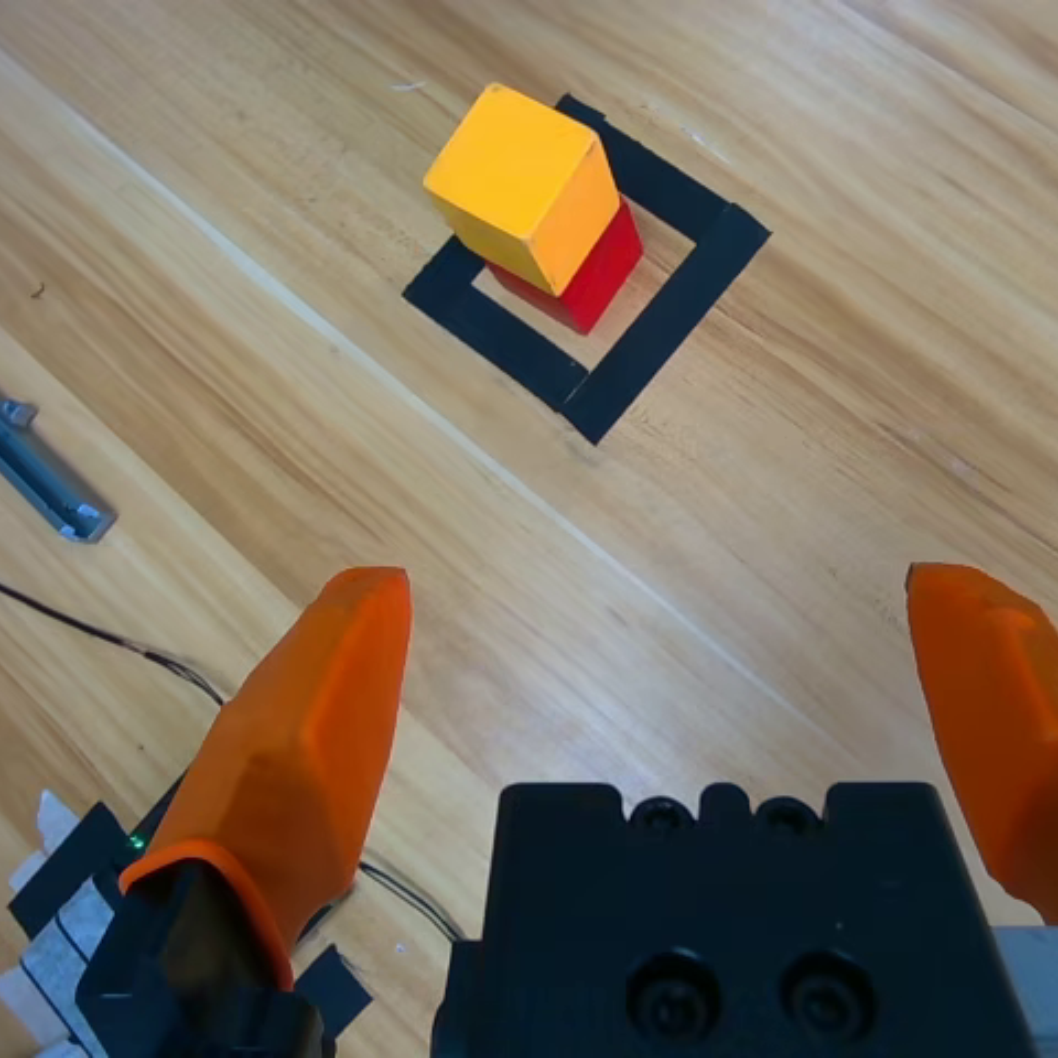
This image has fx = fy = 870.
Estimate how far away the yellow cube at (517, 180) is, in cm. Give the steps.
True size ≈ 5.2 cm
Opposite edges: (453, 137), (600, 235)
Size in pixels = sqrt((600 - 453)^2 + (235 - 137)^2) = 177 px
Distance from the camera = focal length * true size / size in pixels = 870 * 5.2 / 177 = 25.6 cm
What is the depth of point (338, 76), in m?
0.358
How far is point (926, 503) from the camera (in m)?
0.297
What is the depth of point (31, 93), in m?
0.383
